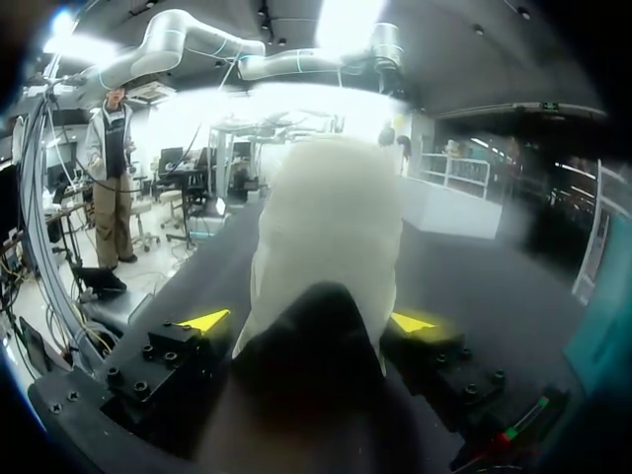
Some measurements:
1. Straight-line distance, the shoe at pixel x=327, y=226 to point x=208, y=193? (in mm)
approximately 2283 millimetres
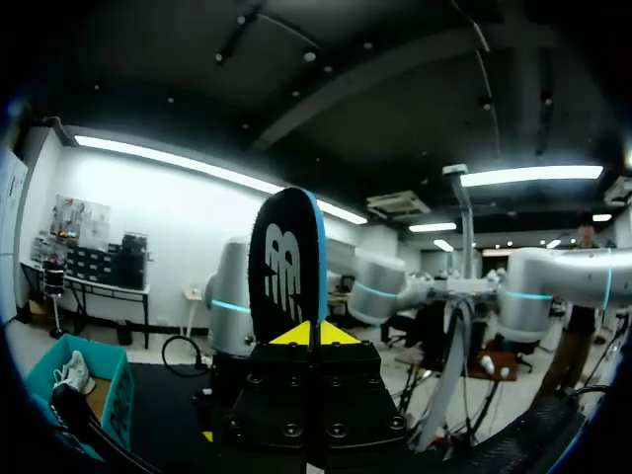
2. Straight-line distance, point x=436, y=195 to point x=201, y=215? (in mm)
approximately 4313 millimetres
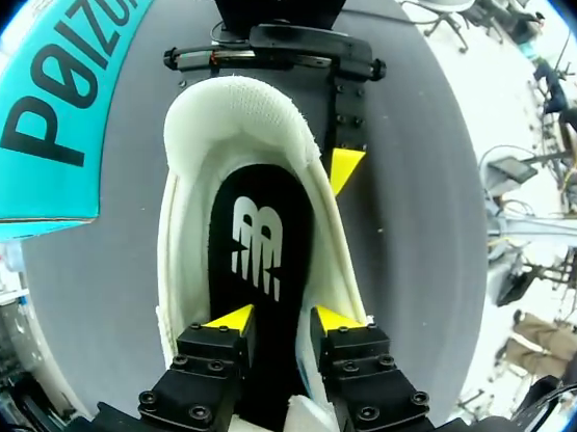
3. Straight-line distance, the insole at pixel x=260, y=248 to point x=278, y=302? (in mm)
approximately 34 millimetres
